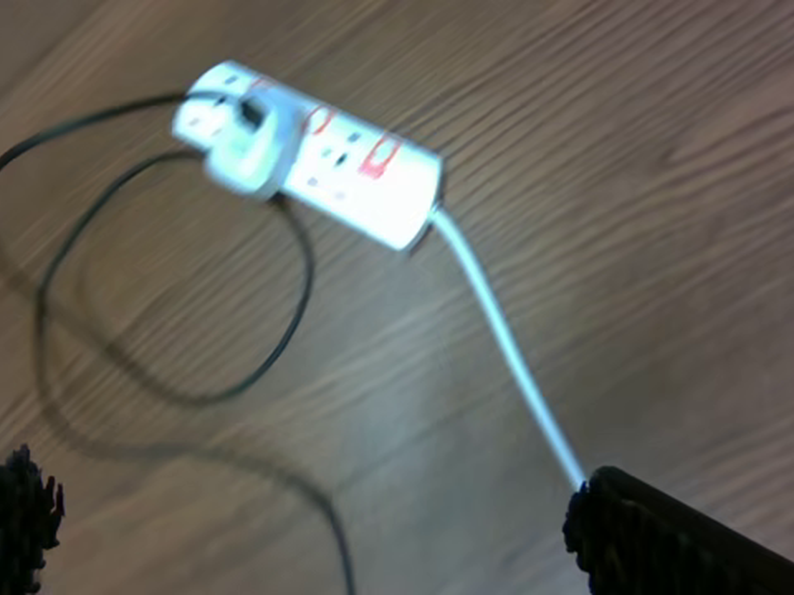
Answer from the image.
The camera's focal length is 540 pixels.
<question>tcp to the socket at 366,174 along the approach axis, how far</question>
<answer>That'd be 29.2 cm.</answer>
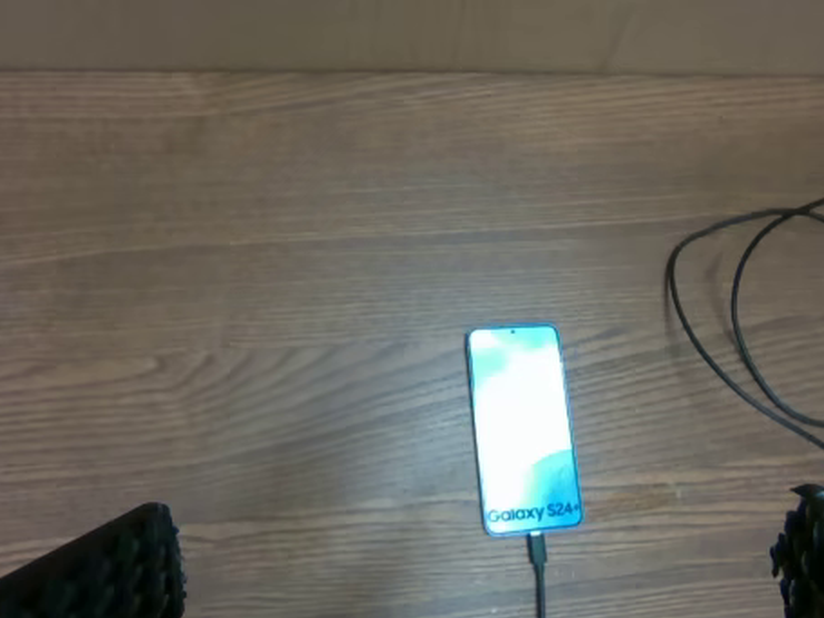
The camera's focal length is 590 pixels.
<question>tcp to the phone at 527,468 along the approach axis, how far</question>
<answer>That'd be 28.4 cm.</answer>
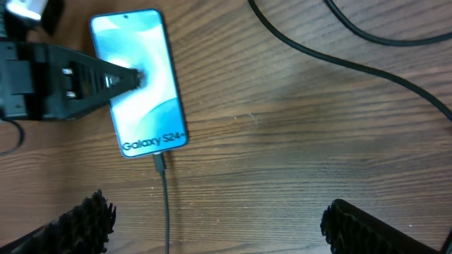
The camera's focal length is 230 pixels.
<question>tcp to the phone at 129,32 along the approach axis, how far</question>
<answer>That'd be 20.0 cm.</answer>
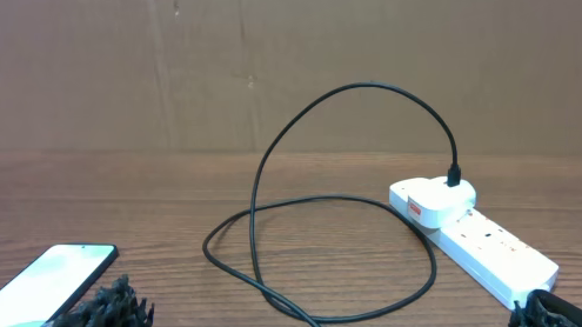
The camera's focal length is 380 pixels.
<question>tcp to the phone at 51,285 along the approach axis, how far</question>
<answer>That'd be 20.2 cm.</answer>
